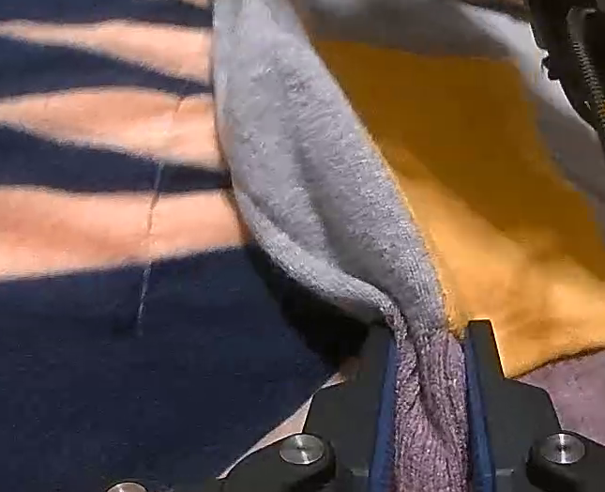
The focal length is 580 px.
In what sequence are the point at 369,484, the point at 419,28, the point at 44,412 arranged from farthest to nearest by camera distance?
1. the point at 419,28
2. the point at 44,412
3. the point at 369,484

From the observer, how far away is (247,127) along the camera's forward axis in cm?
14.5

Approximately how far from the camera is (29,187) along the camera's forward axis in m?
0.131

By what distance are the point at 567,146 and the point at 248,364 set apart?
0.143m

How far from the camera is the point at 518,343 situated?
13.7 centimetres

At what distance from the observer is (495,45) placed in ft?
0.719

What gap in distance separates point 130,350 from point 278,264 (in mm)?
39

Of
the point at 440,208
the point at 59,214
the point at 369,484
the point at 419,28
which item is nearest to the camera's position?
the point at 369,484

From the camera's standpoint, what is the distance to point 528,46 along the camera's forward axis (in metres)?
0.232

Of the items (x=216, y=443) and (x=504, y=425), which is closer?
(x=504, y=425)

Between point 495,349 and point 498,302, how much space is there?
0.135 ft

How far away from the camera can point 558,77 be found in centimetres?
14.9

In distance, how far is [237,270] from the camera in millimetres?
139

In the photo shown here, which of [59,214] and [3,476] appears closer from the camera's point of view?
[3,476]

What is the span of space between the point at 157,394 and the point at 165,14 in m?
0.127

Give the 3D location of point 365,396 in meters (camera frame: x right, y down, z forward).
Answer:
(0.010, 0.026, 0.097)

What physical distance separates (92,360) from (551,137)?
0.169 meters

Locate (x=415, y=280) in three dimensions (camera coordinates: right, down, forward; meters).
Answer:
(0.023, 0.007, 0.119)

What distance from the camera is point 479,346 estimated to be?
4.20 inches

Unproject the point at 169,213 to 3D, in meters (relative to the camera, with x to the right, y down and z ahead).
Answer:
(-0.033, -0.007, 0.141)

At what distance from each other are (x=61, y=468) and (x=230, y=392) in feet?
0.133

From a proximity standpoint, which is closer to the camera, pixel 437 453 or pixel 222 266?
pixel 437 453

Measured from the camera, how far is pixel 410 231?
4.84 inches
